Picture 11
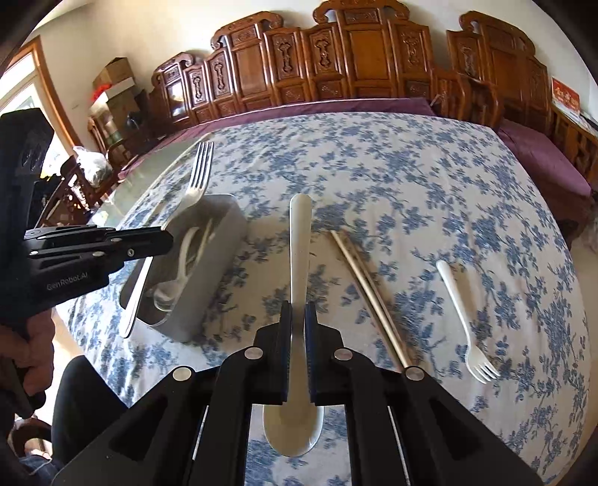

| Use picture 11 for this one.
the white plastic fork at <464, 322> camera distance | 18.0 centimeters |
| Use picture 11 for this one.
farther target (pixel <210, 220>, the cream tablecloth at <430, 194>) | pixel <210, 220> |
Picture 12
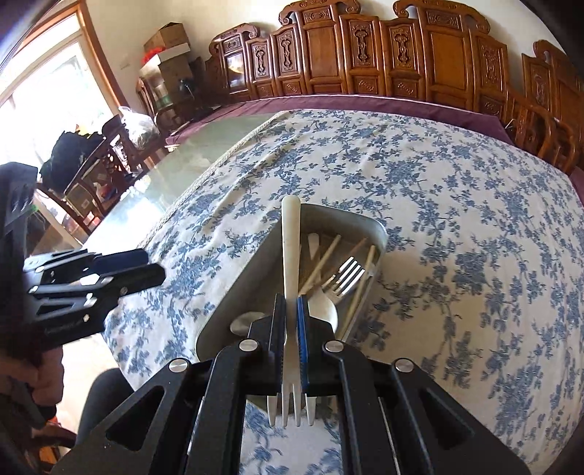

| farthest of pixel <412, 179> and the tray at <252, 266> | pixel <412, 179> |
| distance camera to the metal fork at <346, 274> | 22.3 centimeters |
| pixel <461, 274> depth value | 21.2 centimeters |
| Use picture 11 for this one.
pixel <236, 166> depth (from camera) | 49.0 centimeters |
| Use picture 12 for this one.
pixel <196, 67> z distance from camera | 136.8 centimeters |
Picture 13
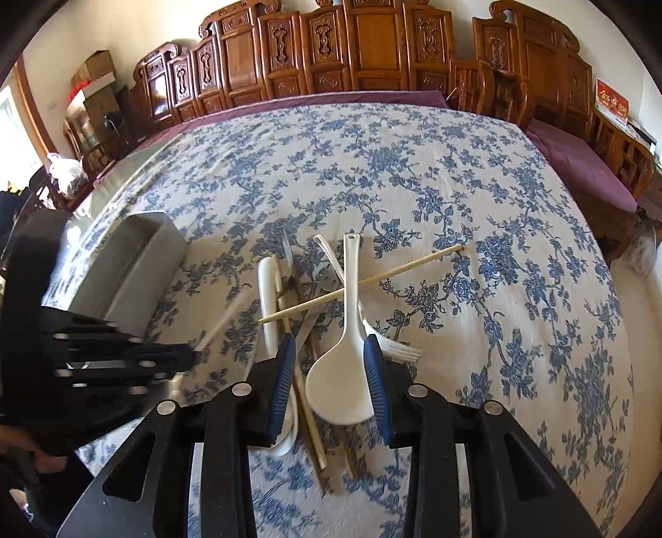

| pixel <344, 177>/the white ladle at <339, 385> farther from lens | pixel <344, 177> |
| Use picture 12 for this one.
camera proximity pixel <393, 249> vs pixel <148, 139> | pixel <393, 249> |
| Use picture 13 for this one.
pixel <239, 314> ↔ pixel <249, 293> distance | 2.2 centimeters |
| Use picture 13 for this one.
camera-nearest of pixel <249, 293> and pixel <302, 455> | pixel <302, 455> |
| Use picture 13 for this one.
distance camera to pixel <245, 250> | 26.4 centimeters |
